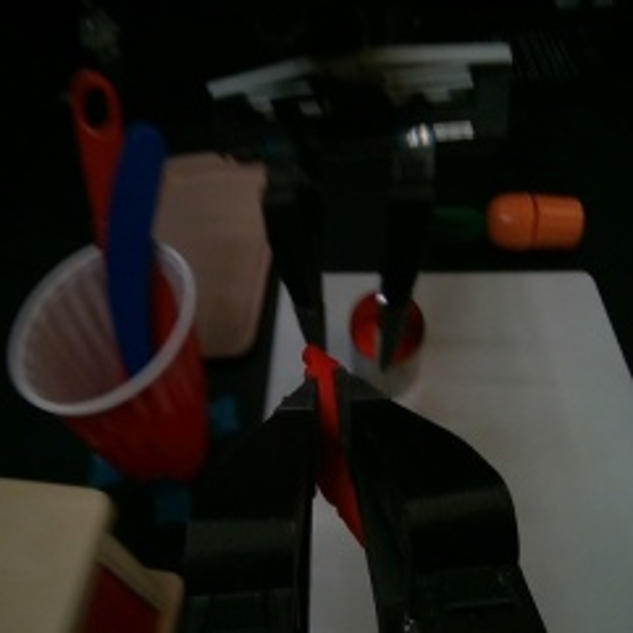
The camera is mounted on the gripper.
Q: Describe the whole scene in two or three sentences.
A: A black gripper holds a thin red object above a dark surface with a white board on it, and another dark gripper-like device reaches in from the top. On the left, a red plastic cup with a pale interior holds a red utensil and a blue one. An orange object lies near the right side, and the lighting is dim.
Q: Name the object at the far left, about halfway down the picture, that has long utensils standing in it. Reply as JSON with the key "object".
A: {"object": "plastic cup"}
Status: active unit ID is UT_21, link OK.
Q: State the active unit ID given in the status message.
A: The active unit ID is UT_21.
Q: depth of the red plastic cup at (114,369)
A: In this image, the depth of the red plastic cup at (114,369) is roughly 26.9 cm.
